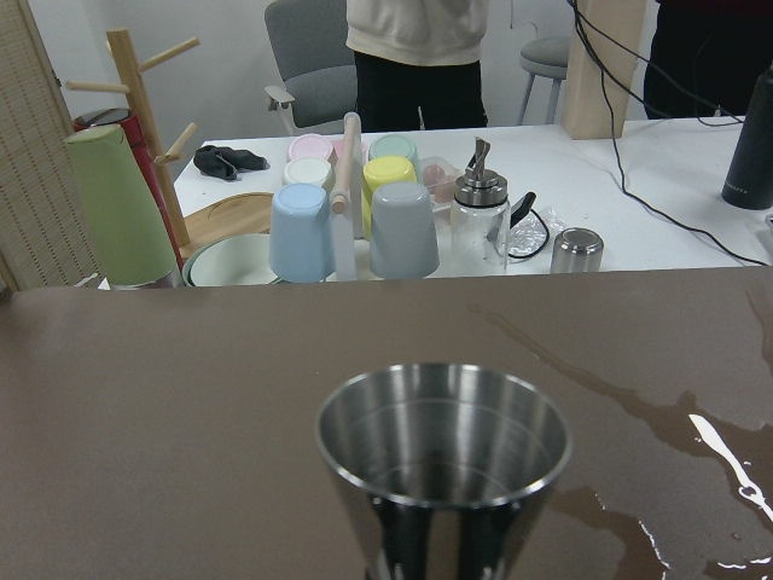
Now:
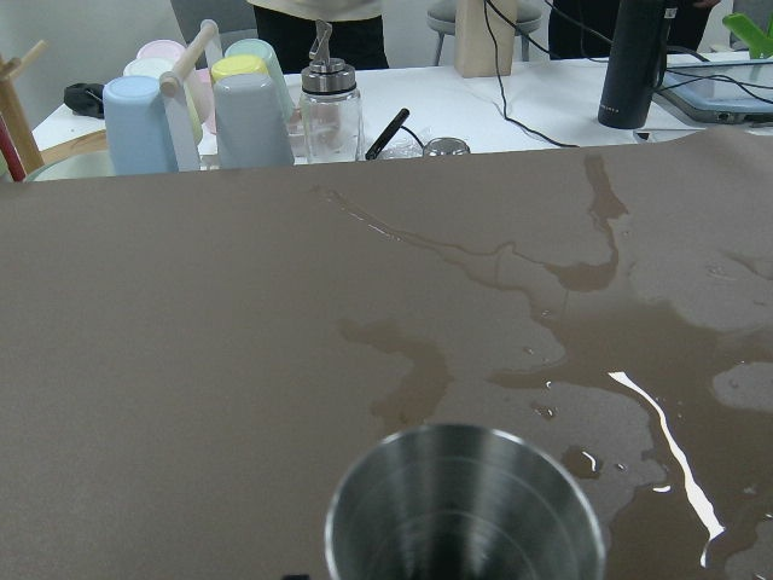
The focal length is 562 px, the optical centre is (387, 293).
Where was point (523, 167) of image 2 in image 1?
[680, 291]
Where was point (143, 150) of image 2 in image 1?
[304, 254]
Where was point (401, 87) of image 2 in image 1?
[513, 151]
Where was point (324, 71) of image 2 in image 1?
[478, 186]
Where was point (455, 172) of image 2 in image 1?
[611, 294]
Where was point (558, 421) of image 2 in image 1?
out of view
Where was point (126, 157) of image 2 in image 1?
[290, 263]
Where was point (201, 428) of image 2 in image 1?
out of view
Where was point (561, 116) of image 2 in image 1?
[682, 191]
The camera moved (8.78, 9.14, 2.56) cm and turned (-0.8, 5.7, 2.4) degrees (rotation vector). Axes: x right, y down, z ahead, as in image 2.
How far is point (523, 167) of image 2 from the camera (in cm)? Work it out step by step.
In image 1: (680, 291)
Lens distortion: small
Corrected for the turn = (680, 291) rotated by (0.8, -5.7, -2.4) degrees = (612, 273)
Parallax in y = 273 − 167 = 106 px
Pixels from centre = 273 − 293 = -20 px
Depth = (focal length × move down − pixels from centre × move ahead) / parallax = (562 × 9.14 − (-20) × 2.56) / 106 = (5136.68 − (-51.2)) / 106 = 5187.88 / 106 = 48.9 cm
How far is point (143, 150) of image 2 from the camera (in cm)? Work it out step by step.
In image 1: (304, 254)
Lens distortion: small
Corrected for the turn = (304, 254) rotated by (0.8, -5.7, -2.4) degrees = (244, 250)
Parallax in x = 244 − 143 = 101 px
Pixels from centre = 244 − 387 = -143 px
Depth = (focal length × move right − pixels from centre × move ahead) / parallax = (562 × 8.78 − (-143) × 2.56) / 101 = (4934.36 − (-366.08)) / 101 = 5300.44 / 101 = 52.5 cm
